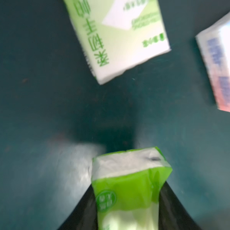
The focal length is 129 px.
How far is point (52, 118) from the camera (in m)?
0.101
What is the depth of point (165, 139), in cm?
13.2
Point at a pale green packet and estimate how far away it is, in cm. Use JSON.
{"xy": [117, 38], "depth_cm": 7.6}
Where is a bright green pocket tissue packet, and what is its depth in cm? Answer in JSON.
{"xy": [127, 179], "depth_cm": 7.3}
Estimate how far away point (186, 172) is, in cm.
15.1
